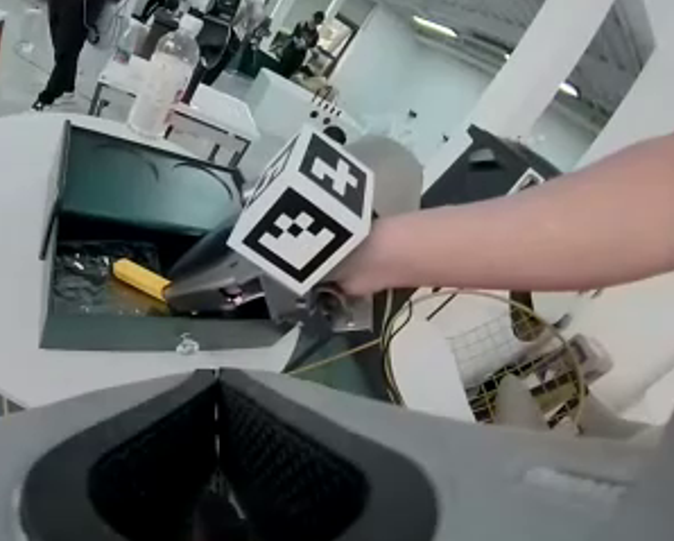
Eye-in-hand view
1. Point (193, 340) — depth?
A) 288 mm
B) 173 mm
A)
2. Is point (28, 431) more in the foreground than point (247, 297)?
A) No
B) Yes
B)
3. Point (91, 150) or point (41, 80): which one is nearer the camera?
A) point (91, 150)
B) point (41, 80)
A)
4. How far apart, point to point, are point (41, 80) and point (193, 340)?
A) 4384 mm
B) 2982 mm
B)
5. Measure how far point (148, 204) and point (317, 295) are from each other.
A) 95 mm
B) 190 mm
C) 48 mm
B)
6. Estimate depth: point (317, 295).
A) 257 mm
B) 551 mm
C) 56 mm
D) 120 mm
A)
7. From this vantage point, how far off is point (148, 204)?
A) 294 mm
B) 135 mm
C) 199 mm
A)
